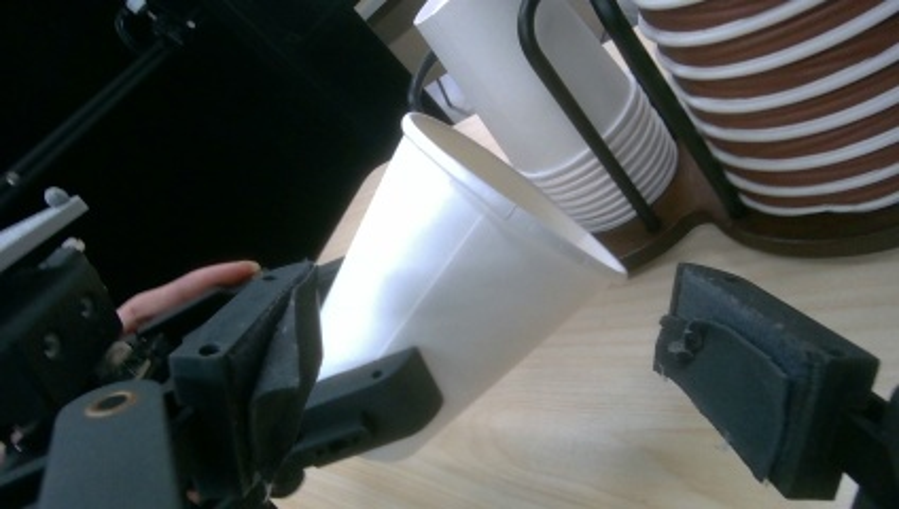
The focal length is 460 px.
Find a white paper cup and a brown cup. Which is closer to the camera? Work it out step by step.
White paper cup: pixel (473, 270), depth ≈ 11.0 cm
Brown cup: pixel (698, 58), depth ≈ 14.3 cm
Comparison: 11.0 < 14.3
Closer to the camera: white paper cup
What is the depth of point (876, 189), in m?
0.151
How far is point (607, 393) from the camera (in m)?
0.202
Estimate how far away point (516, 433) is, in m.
0.222
